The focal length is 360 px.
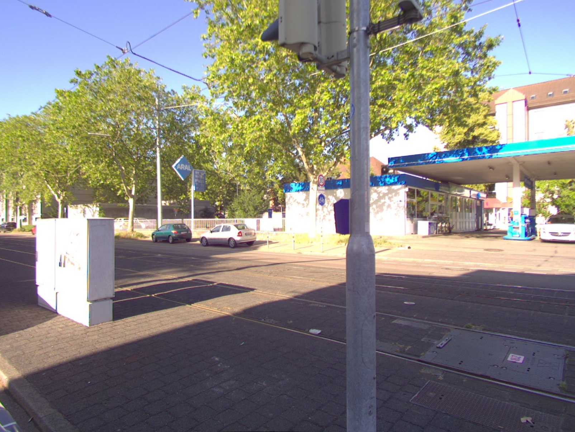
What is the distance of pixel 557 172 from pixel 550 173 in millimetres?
419

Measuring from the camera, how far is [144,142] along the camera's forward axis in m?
31.6

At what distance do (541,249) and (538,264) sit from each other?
4684mm

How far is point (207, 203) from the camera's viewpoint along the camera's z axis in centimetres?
5825

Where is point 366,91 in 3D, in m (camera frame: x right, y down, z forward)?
(0.44, -0.68, 2.05)

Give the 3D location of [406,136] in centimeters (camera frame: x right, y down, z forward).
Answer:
(682, -443, 2111)

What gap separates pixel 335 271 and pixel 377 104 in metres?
7.96

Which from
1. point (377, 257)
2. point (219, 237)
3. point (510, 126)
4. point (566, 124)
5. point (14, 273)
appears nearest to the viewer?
point (14, 273)

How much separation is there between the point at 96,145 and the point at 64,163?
17.0 feet

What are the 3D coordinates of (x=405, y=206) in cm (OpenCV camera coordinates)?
(749, -56, 2342)

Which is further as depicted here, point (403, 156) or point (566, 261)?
point (403, 156)

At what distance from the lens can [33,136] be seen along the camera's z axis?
35.8 m

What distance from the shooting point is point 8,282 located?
7832mm

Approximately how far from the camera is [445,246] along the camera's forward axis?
18585 millimetres

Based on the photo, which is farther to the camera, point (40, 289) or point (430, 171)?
point (430, 171)

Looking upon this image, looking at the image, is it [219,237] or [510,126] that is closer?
[219,237]

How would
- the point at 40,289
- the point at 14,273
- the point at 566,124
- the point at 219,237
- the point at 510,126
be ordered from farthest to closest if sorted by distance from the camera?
the point at 510,126
the point at 566,124
the point at 219,237
the point at 14,273
the point at 40,289

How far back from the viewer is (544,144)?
18828 millimetres

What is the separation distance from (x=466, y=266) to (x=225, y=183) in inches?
1834

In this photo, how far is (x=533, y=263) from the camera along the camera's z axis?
1291 cm

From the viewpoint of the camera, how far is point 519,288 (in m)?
7.35

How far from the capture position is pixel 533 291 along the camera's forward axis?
281 inches

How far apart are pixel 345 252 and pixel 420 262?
13.7 ft
